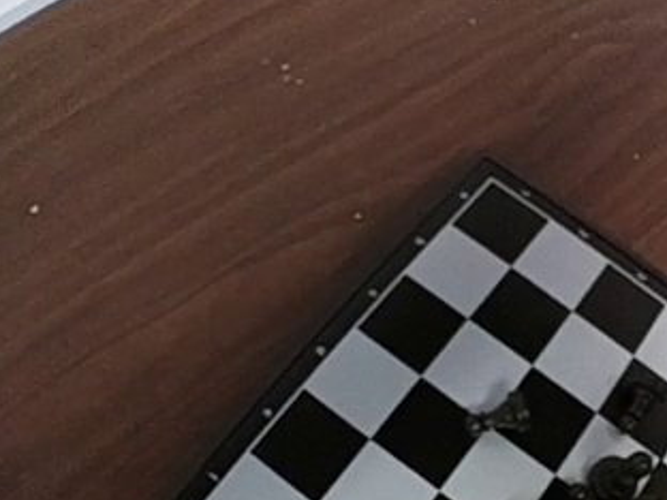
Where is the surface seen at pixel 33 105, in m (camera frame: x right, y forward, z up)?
(-0.161, 0.362, 0.080)

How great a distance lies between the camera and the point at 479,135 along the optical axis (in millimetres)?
351

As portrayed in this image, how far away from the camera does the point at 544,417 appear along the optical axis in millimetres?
260

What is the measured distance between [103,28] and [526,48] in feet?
0.777

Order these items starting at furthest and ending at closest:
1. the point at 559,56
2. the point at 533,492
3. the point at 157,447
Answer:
the point at 559,56 → the point at 157,447 → the point at 533,492

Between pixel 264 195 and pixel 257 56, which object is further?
pixel 257 56

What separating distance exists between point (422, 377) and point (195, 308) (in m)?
0.101

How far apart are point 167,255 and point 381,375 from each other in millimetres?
112

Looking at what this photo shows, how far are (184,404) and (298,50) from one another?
197 millimetres

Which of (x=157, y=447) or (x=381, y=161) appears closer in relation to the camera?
(x=157, y=447)

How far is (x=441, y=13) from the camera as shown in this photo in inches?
15.61

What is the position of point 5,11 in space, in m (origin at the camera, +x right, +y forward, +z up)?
(-0.207, 0.410, 0.152)

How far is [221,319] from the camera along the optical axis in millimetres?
300

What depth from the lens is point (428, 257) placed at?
0.970 ft

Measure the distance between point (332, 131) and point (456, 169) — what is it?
0.206ft

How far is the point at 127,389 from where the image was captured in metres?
0.284

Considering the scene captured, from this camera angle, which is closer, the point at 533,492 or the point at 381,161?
the point at 533,492

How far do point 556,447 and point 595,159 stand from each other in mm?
160

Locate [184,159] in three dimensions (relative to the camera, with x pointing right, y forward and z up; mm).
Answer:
(-71, 342, 44)

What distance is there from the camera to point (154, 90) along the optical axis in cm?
36.4

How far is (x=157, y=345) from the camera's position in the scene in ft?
0.963

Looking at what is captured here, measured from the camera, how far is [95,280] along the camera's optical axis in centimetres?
30.9

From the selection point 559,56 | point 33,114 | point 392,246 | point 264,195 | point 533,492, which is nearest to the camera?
point 533,492
